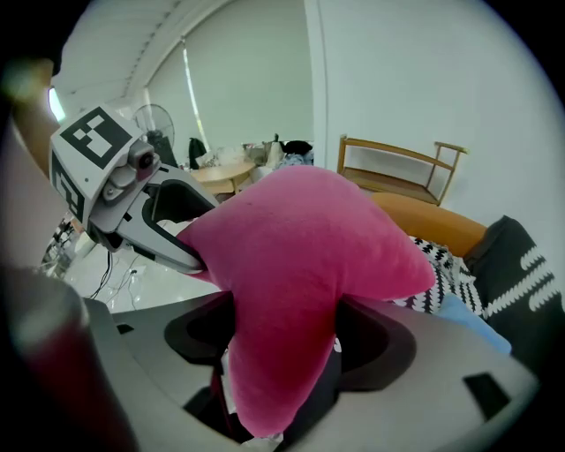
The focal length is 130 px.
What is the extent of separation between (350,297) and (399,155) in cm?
121.7

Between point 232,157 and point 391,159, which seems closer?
point 391,159

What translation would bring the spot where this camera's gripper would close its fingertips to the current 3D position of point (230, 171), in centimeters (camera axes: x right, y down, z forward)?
(-49.1, -56.7, 101.4)

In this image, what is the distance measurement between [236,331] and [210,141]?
2129 millimetres

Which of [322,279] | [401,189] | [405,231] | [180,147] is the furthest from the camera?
[180,147]

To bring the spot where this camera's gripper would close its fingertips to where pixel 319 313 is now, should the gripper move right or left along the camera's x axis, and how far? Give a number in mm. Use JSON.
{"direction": "right", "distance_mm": 28}

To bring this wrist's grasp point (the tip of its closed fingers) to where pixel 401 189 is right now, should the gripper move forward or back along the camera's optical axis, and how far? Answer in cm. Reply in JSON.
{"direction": "forward", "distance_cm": 59.2}

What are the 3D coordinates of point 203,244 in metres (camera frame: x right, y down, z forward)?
(-0.079, 0.016, 0.117)

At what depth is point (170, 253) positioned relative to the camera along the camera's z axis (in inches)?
4.05

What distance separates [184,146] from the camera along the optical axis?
1701 millimetres

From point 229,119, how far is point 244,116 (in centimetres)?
23.0

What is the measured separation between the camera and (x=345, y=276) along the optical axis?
0.081m

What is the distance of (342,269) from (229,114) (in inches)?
70.75

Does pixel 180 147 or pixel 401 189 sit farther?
pixel 180 147

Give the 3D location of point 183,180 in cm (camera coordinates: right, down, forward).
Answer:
(-12.8, -5.9, 13.8)

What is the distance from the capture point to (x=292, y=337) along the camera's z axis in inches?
2.61

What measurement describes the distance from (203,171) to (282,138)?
956 millimetres

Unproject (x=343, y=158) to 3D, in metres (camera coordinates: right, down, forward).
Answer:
(0.362, -0.428, 0.731)

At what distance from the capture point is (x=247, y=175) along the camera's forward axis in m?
1.323

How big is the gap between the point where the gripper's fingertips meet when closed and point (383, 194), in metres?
0.516

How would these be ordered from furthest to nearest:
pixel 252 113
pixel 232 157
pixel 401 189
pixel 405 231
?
pixel 232 157
pixel 252 113
pixel 401 189
pixel 405 231

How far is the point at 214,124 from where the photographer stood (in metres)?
1.306

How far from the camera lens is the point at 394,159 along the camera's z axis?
30.91 inches

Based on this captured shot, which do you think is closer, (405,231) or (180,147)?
(405,231)

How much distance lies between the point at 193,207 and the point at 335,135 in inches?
44.19

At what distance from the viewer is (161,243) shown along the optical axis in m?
0.099

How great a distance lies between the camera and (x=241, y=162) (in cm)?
137.9
